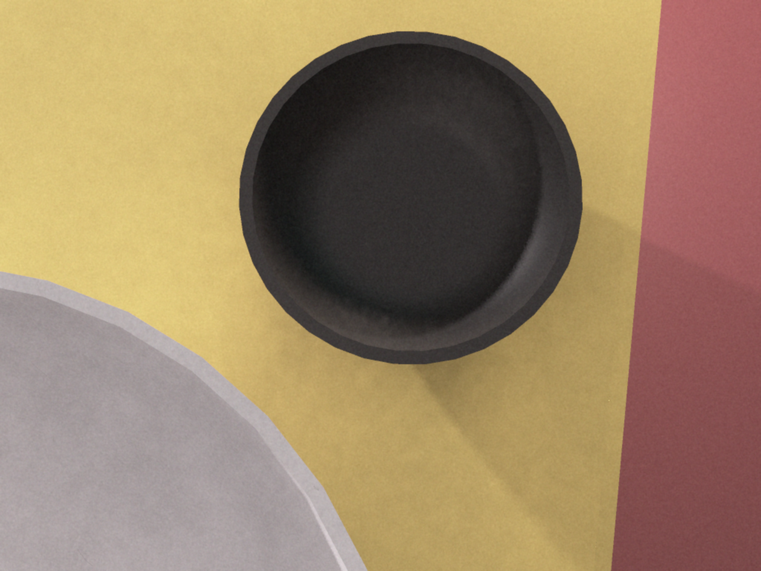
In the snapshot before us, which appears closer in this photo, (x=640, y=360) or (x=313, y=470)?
(x=313, y=470)

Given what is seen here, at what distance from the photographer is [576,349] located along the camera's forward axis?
0.817 feet

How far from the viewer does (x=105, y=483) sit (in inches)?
9.17

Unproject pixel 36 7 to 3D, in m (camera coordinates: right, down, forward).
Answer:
(-0.088, -0.071, 0.265)

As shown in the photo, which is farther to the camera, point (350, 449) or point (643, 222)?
point (643, 222)

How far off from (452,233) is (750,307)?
0.508 metres

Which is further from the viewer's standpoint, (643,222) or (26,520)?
(643,222)

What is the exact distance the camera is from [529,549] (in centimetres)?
24.1

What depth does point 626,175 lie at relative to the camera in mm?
256

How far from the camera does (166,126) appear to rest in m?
0.259

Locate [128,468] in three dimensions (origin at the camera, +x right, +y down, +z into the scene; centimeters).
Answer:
(-5.6, 4.1, 22.9)

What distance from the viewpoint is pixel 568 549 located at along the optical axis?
9.49 inches

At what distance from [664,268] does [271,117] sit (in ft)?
1.700

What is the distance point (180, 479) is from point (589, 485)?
3.73 inches

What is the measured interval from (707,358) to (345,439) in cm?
50.3

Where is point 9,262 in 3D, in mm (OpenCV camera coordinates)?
(-91, -6, 253)

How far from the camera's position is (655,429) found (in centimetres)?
68.6

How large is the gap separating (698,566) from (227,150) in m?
0.527

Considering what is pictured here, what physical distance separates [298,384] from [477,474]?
0.156 feet

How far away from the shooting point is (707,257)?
2.317 feet

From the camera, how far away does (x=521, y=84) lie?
0.777ft
